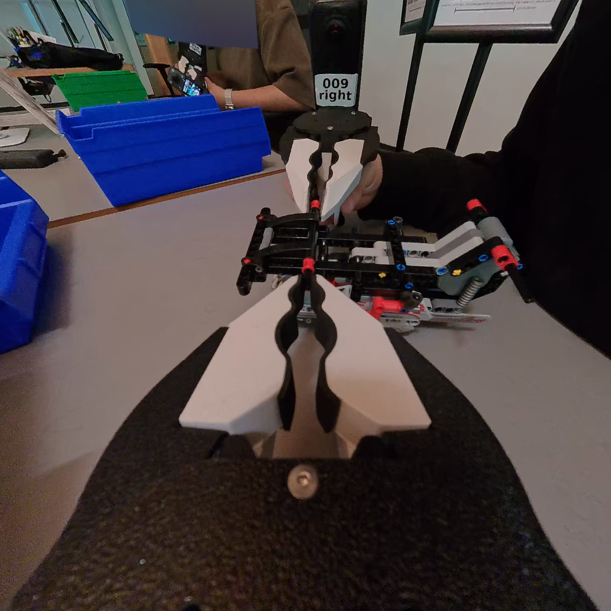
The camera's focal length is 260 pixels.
Prompt: Is the spot at pixel 99,2 farther from the camera than the spot at pixel 532,165? True or false?
Response: True

Prompt: Estimate the real-world distance between the spot at pixel 273,364 and the spot at pixel 393,332.
Response: 46 millimetres

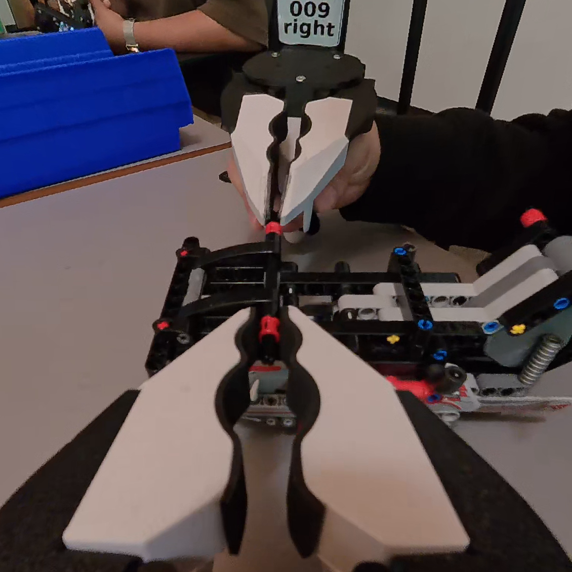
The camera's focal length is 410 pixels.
Prompt: Is the spot at pixel 481,191 farther from the camera than the spot at pixel 271,137? True or false?
Response: True

Prompt: Estimate the real-world distance between the spot at pixel 104,244 and the spot at pixel 298,113.
Response: 196 millimetres

